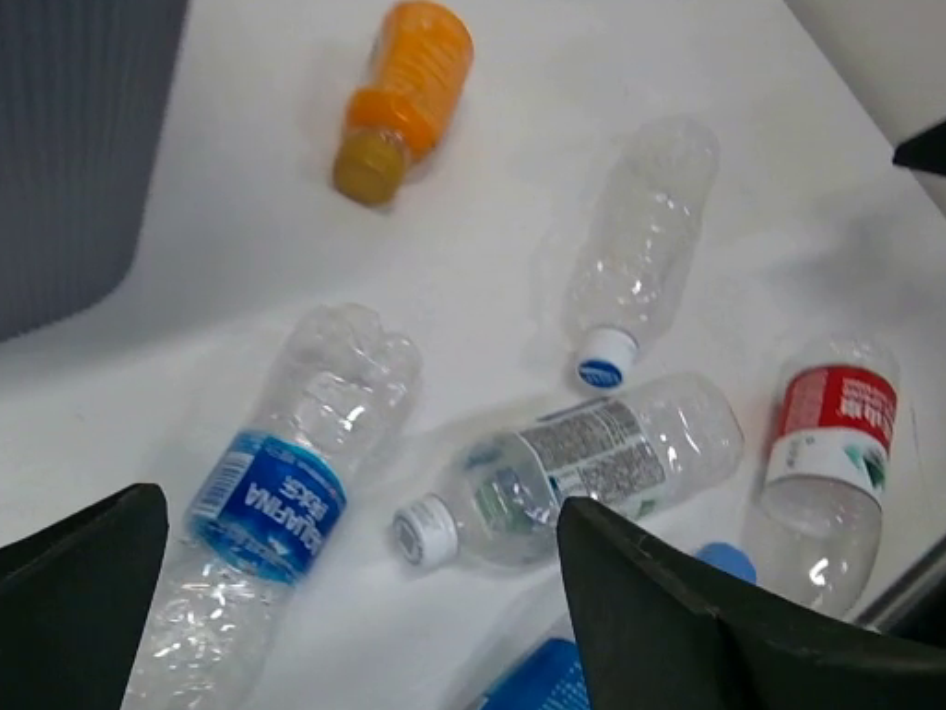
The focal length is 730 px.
What is the longest dimension of the bottle near (397, 120)? Answer in inches. Reply in plain English.
4.8 inches, roughly.

is the bottle near (397, 120) over 4 inches wide
Return a boolean.
False

what depth is the bottle near (397, 120) at
Answer in inches. Reply in plain English.
I'd say 15.8 inches.

